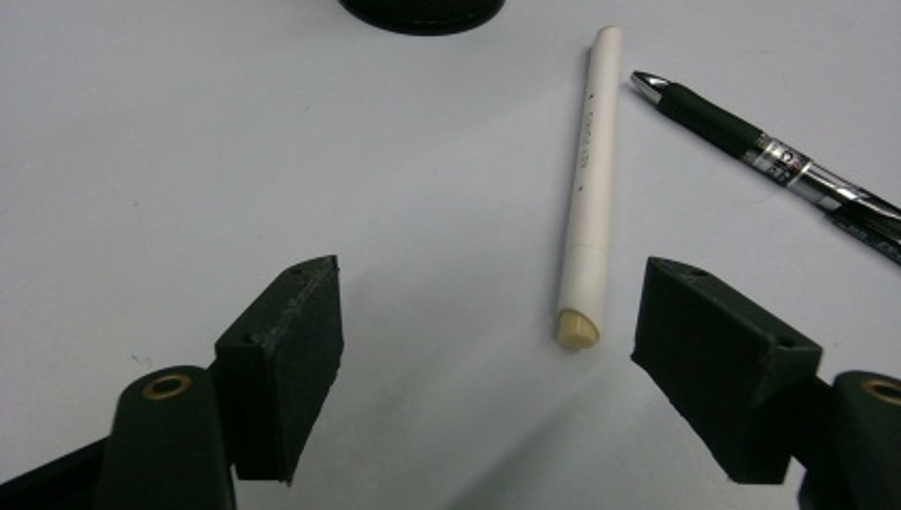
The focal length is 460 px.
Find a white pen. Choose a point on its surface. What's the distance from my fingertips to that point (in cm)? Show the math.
Where the fingertips would meet: at (489, 285), depth ~ 11.4 cm
White pen: at (583, 281), depth ~ 13.7 cm
Forward = object depth - fingertip depth = 13.7 - 11.4 = 2.3 cm
Right of the fingertips ~ 3.0 cm
Down from the fingertips ~ 0.0 cm
Total distance = sqrt(forward**2 + right**2 + down**2) = sqrt(2.3**2 + 3.0**2 + 0.0**2) = 3.8 cm
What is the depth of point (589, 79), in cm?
18.9
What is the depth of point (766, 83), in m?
0.20
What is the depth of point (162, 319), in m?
0.13
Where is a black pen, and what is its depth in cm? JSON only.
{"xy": [861, 213], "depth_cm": 15.9}
